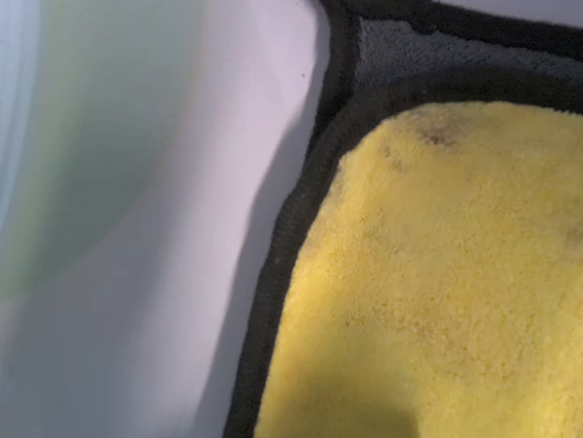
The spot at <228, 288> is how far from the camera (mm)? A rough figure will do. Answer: 117 millimeters
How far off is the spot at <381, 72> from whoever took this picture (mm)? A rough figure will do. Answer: 105 millimeters
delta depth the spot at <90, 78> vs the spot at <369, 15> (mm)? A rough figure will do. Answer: 24 millimeters
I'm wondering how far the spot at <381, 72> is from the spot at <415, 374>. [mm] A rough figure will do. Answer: 80 millimeters
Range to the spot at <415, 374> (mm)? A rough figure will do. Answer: 96 millimeters
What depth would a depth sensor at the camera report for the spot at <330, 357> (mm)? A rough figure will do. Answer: 103 millimeters
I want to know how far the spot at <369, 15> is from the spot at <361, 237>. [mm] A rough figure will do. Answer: 60 millimeters
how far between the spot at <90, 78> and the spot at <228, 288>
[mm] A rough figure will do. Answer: 76 millimeters
